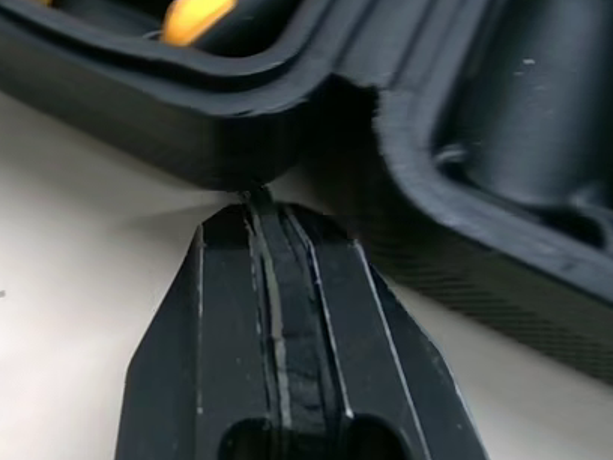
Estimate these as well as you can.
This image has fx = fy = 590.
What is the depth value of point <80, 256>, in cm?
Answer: Its depth is about 10 cm.
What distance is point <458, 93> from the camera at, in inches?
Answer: About 4 in.
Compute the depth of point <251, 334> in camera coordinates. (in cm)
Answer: Around 6 cm.
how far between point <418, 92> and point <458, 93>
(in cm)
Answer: Estimated: 1 cm.
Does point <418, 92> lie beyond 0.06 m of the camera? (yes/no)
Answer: Yes.
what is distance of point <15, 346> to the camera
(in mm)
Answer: Its depth is about 91 mm.
